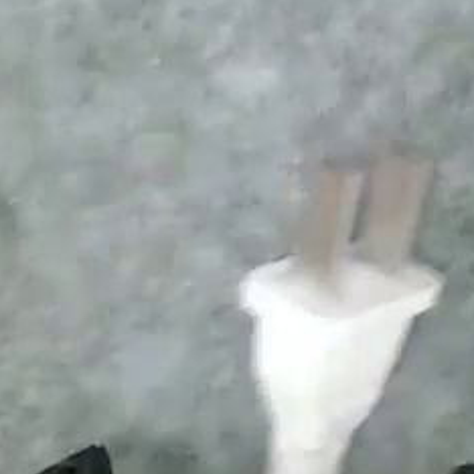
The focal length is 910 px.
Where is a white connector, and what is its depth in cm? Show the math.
Pixel: (333, 308)
Edge pixels: (241, 295), (392, 369)
Size in the image = √((392 − 241)² + (369 − 295)²) = 168 px
Physical size ≈ 2.2 cm
Distance = focal length × physical size ÷ size in the image = 910 × 2.2 ÷ 168 = 11.9 cm
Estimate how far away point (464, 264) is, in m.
0.12
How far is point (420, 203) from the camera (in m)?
0.12
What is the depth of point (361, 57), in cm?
11.1
